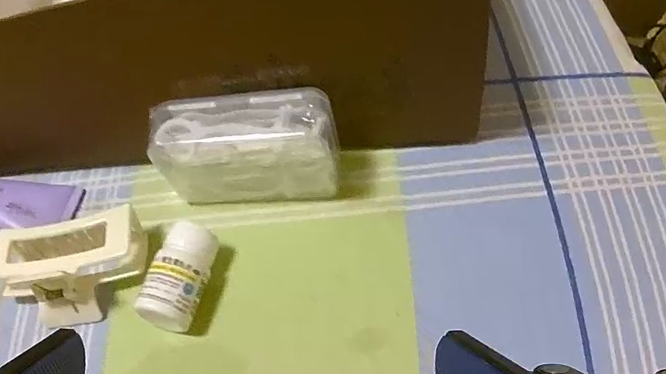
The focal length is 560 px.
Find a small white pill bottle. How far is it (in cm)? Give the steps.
Location: (177, 276)
Endpoints: (157, 325), (197, 224)
Apparent size = sqrt((197 - 157)^2 + (325 - 224)^2) = 109 px
True size ≈ 5.1 cm
Depth = focal length * true size / apparent size = 560 * 5.1 / 109 = 26.2 cm
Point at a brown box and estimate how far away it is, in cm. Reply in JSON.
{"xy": [3, 82], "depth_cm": 26.4}
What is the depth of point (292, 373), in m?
0.24
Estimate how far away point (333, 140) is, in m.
0.26
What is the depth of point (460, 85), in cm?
24.0
